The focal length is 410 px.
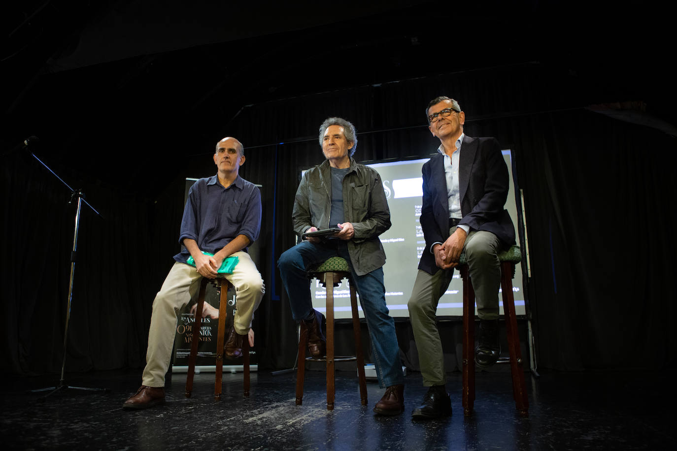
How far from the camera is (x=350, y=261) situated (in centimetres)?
240

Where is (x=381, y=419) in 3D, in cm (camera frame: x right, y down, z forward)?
(19, 88, 187)

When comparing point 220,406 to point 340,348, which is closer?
point 220,406

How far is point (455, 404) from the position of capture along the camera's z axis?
7.38 ft

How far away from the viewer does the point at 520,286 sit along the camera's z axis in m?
3.93

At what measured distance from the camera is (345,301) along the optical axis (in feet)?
14.3

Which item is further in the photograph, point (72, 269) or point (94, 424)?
point (72, 269)

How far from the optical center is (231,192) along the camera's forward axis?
2.91 metres

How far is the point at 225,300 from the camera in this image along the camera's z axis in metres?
2.70

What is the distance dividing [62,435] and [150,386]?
0.63 m

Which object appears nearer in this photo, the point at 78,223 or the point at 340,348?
the point at 78,223

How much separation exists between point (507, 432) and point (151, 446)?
1300 mm

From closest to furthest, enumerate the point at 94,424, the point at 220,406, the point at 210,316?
the point at 94,424 < the point at 220,406 < the point at 210,316

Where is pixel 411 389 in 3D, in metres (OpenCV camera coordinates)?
(0.51, 1.15, 2.87)

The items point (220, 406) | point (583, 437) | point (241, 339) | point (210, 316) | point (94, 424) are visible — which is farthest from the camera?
point (210, 316)

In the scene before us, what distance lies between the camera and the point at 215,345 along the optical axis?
14.1 ft

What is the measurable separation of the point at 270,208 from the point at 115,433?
3.61 m

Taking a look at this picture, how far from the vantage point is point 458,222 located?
2.20 metres

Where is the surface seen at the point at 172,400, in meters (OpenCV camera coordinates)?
(-0.99, 1.04, 2.44)

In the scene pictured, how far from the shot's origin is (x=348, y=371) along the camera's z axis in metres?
4.26

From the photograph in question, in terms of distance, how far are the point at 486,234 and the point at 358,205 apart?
84cm

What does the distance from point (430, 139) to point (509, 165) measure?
41.3 inches

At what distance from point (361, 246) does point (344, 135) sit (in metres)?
0.81
